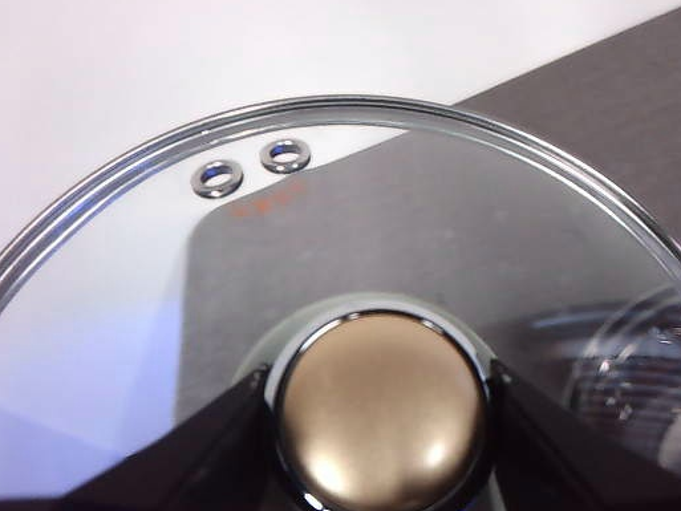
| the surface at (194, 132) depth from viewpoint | 20 centimetres |
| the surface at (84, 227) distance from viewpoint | 19 centimetres |
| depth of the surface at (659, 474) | 8 centimetres |
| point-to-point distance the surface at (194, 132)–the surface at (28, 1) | 66 centimetres |
